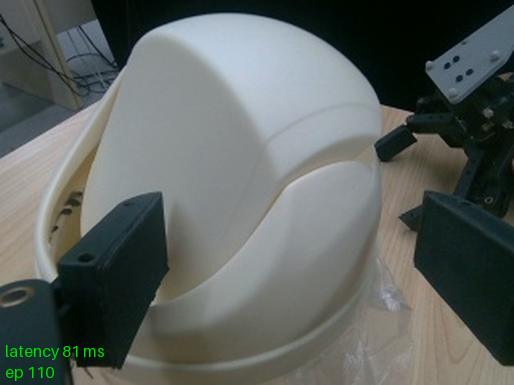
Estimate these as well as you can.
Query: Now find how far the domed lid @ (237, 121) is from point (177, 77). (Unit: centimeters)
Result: 3.0
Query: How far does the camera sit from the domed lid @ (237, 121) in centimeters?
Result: 9.3
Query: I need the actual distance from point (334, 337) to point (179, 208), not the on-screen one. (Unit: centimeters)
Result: 6.7
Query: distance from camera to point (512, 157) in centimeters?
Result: 25.9
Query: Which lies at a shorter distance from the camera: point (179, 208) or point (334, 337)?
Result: point (179, 208)
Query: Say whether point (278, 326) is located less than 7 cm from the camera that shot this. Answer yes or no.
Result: no
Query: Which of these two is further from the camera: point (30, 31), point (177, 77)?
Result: point (30, 31)
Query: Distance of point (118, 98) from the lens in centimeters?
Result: 13.6
